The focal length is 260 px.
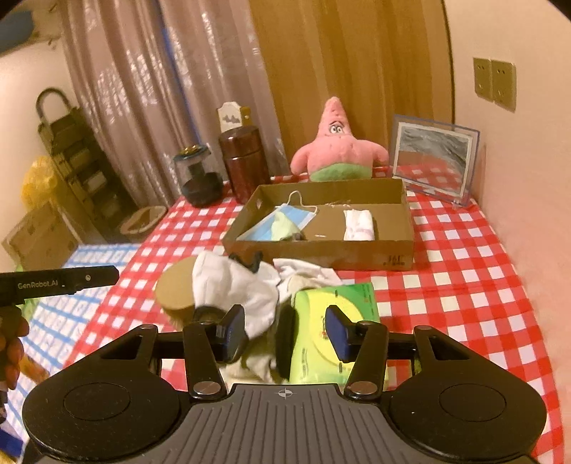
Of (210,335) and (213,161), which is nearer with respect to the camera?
(210,335)

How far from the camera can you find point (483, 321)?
0.987 feet

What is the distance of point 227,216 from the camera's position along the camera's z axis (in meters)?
0.68

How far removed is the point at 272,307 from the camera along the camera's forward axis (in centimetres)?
31.5

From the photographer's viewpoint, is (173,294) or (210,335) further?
(173,294)

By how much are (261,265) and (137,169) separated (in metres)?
2.04

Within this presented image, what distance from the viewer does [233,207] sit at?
0.71 meters

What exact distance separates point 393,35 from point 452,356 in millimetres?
729

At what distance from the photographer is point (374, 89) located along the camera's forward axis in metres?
0.58

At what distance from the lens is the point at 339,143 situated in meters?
0.58

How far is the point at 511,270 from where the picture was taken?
345mm

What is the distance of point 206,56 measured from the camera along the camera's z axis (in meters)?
1.27

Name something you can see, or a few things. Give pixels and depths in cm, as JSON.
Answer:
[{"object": "mask", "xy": [302, 217], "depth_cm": 59.4}, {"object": "box", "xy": [321, 250], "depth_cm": 43.3}, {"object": "jar", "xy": [243, 164], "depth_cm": 64.3}, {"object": "table", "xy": [464, 271], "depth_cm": 37.9}, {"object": "white cloth", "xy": [236, 286], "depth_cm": 30.5}, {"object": "green pack", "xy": [313, 339], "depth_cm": 26.9}]

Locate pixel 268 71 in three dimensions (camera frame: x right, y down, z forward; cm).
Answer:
(-4.5, -47.1, 60.6)

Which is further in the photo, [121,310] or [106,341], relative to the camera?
[121,310]

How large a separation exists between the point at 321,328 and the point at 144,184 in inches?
86.94

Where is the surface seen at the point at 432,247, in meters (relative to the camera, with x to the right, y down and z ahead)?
(0.272, 0.001, 0.442)

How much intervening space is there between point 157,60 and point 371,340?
190.5 centimetres
